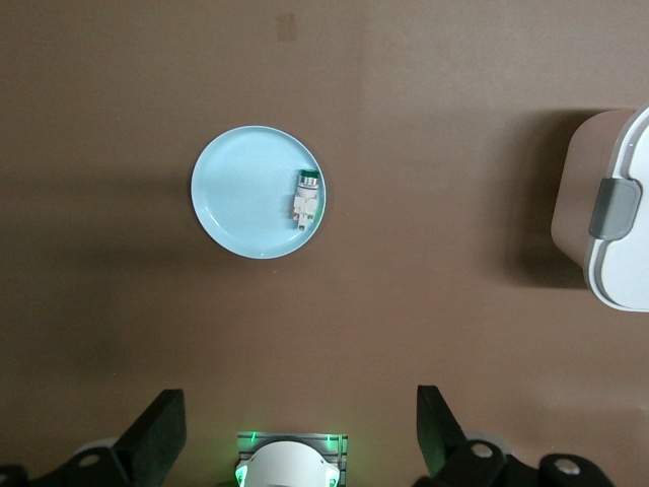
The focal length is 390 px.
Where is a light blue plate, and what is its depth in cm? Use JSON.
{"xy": [244, 178], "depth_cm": 54.5}
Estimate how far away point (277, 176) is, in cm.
54.4
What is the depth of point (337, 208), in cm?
56.2
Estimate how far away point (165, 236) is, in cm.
57.8
